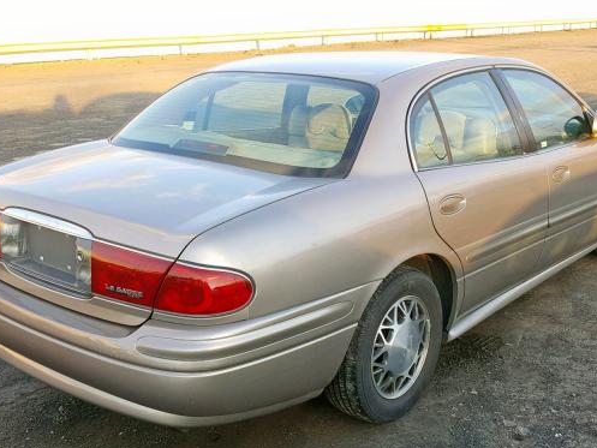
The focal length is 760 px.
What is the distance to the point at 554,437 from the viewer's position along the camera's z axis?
312 cm

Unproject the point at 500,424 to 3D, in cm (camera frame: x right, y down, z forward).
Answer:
(86, 86, 322)

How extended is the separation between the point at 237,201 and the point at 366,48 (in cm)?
2739

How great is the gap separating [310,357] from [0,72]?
21182 millimetres

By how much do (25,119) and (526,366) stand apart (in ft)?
34.5

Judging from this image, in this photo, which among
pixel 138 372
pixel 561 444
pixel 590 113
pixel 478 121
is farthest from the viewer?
pixel 590 113

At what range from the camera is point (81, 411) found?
3335mm

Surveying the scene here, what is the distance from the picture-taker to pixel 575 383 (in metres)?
3.58

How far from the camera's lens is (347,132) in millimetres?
3233

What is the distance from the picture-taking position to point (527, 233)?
12.6ft

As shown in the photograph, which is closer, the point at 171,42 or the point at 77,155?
the point at 77,155

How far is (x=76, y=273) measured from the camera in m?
2.70

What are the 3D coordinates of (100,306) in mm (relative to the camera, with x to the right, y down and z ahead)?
(-688, 288, 2640)

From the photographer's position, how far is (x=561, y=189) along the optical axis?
4091mm

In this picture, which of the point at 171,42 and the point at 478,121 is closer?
the point at 478,121

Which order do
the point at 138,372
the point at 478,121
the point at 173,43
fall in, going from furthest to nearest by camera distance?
1. the point at 173,43
2. the point at 478,121
3. the point at 138,372

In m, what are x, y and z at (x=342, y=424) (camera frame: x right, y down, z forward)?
(0.19, 0.86, 3.23)

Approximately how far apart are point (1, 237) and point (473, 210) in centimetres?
201

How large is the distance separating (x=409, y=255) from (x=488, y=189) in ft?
2.31

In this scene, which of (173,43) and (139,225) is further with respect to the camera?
(173,43)

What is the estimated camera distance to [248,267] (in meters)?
2.50

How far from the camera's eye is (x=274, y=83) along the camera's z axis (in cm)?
373

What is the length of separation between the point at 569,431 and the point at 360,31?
3139 centimetres
